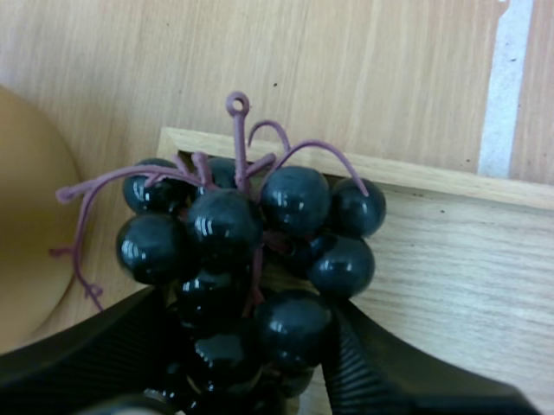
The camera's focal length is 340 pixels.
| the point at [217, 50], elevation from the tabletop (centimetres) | 0.0 |
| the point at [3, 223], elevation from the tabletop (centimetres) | 5.3 |
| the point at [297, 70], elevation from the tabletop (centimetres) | 0.0 |
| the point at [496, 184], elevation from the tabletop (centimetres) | 2.4 |
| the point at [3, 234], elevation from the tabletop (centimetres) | 5.3 |
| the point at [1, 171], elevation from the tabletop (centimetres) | 5.2 |
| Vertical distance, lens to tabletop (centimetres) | 14.4 |
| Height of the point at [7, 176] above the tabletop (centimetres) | 4.9 |
